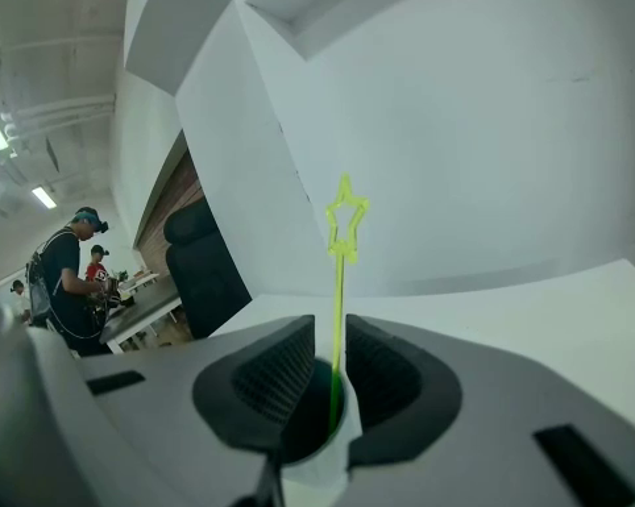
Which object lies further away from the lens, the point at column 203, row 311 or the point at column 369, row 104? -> It would be the point at column 203, row 311.
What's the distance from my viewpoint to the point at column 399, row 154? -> The depth is 15.0 in.
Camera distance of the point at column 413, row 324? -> Roughly 10.9 in from the viewpoint.
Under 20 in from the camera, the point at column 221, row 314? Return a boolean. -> false
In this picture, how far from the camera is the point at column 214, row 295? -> It's 31.9 in away.
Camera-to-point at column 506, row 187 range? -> Roughly 11.4 in.
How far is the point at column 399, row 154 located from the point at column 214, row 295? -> Estimated: 33.7 in.
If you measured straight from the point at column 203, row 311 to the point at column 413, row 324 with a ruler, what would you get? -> Approximately 34.3 in.
